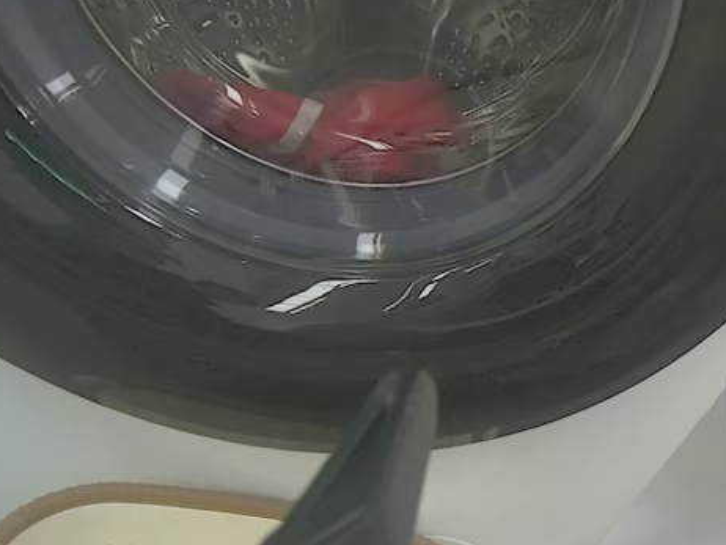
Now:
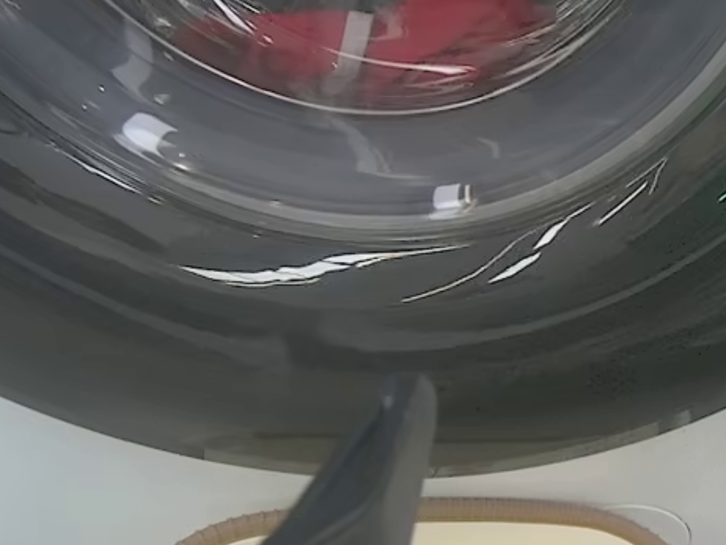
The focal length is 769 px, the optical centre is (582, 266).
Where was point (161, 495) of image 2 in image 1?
[50, 439]
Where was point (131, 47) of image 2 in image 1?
[124, 84]
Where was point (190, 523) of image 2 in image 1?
[60, 482]
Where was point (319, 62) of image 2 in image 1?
[273, 127]
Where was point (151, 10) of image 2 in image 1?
[145, 55]
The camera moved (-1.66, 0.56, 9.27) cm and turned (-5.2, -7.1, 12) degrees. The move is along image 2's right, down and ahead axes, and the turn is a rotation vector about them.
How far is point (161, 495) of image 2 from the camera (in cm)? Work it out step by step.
Match in image 1: (50, 439)
Lens distortion: too large to triangulate
Depth ≈ 38.2 cm
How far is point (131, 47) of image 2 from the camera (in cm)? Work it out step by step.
Match in image 1: (124, 84)
Lens distortion: too large to triangulate
Depth ≈ 30.5 cm
